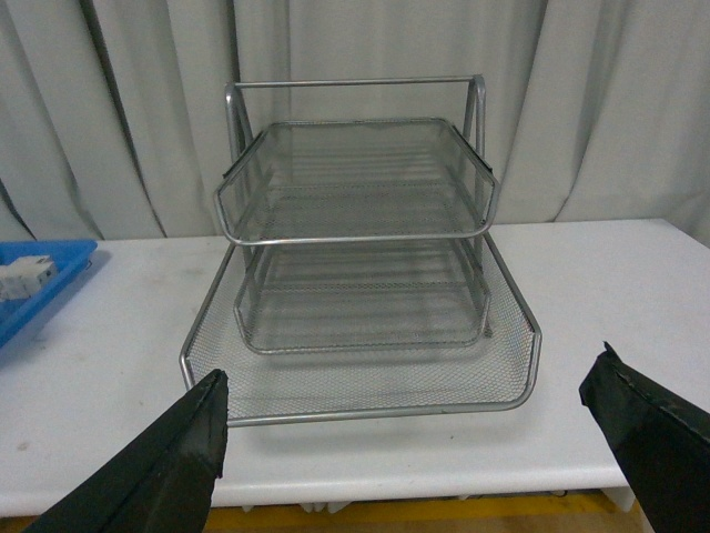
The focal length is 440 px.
Moving forward 50 cm along where it's aimed, does the hand stay short of the rack seen at [356, 238]? (Y/N) N
